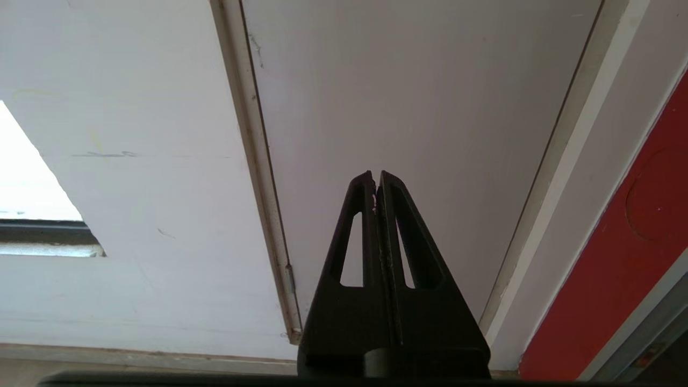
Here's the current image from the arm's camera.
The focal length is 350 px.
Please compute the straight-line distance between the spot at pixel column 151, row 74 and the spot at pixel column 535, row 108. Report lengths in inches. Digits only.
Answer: 24.8
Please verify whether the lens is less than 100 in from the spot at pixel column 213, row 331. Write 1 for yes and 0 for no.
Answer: 1
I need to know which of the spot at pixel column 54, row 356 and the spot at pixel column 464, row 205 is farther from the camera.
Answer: spot at pixel column 54, row 356
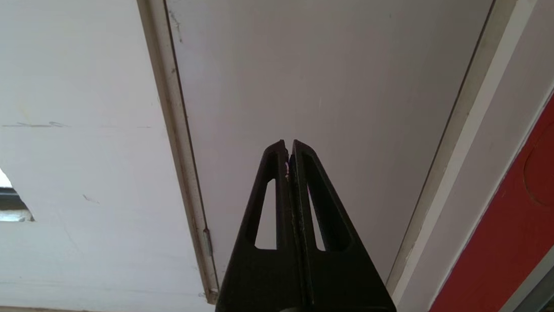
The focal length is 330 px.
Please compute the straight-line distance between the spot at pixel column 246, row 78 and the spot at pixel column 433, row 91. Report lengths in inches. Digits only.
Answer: 13.3
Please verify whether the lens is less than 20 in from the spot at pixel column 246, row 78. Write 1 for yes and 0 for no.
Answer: 0
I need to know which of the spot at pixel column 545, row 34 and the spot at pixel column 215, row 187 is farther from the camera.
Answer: spot at pixel column 215, row 187
